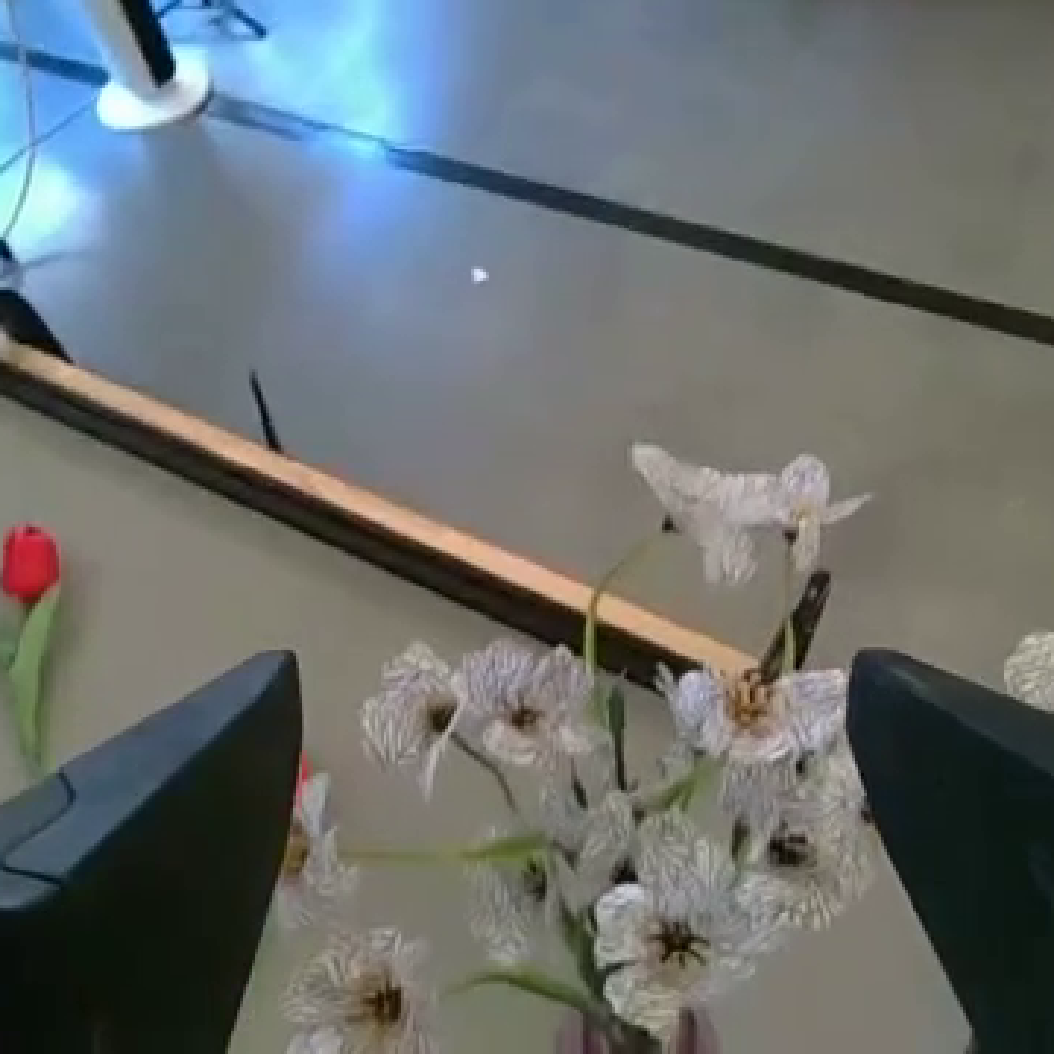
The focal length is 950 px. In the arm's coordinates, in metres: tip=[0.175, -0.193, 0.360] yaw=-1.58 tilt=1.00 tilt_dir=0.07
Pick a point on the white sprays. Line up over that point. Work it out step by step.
White sprays: at (680, 853)
Going straight down, the gripper lands at: (614, 892)
Error right in the picture: about 0.013 m
Error up in the picture: about 0.007 m
Picture right, in the arm's axes = (cos(yaw), sin(yaw)) = (cos(-1.58), sin(-1.58)) = (-0.009, -1.000)
Picture up, in the arm's axes = (-sin(yaw), cos(yaw)) = (1.000, -0.009)
Move = error right * picture right + error up * picture up = 0.013 * (-0.009, -1.000) + 0.007 * (1.000, -0.009) = (0.007, -0.013) m
Target = tip + move = (0.175, -0.193) + (0.007, -0.013) = (0.182, -0.206) m
Distance to move = sqrt(0.007^2 + (-0.013)^2) = 0.015 m
Already lined up (within 0.02 m)? 0.015 < 0.02, so yes
